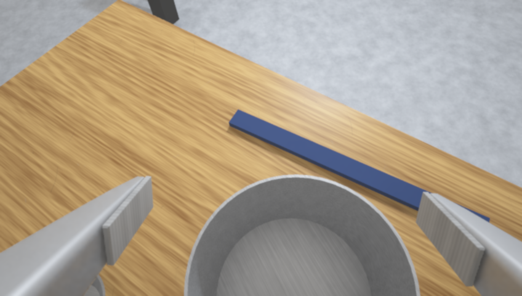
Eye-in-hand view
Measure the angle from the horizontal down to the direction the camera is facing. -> 60°
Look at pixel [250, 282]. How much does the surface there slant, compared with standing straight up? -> 90°
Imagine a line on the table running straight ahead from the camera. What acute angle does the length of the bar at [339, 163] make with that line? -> 58°
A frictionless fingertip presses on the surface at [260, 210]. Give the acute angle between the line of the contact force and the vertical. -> 83°
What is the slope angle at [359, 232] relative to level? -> 83°
